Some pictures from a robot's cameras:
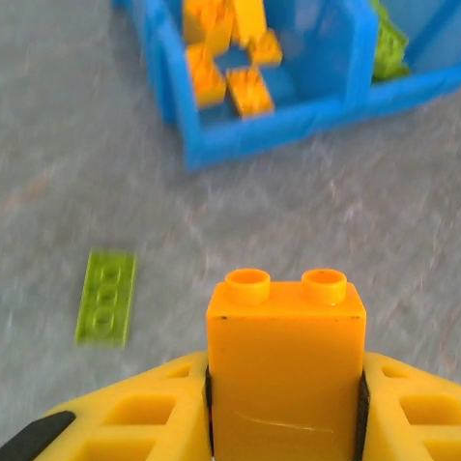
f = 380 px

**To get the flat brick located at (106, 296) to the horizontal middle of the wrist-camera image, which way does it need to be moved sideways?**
Right

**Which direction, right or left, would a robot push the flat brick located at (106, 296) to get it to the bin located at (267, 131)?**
Right

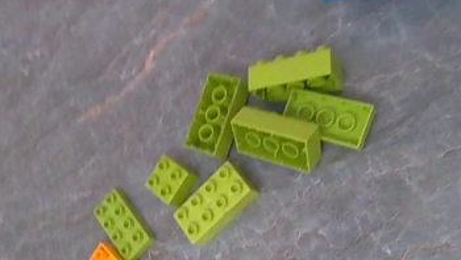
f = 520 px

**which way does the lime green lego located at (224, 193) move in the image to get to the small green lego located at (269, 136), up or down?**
Up

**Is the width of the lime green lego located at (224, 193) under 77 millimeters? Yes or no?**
Yes

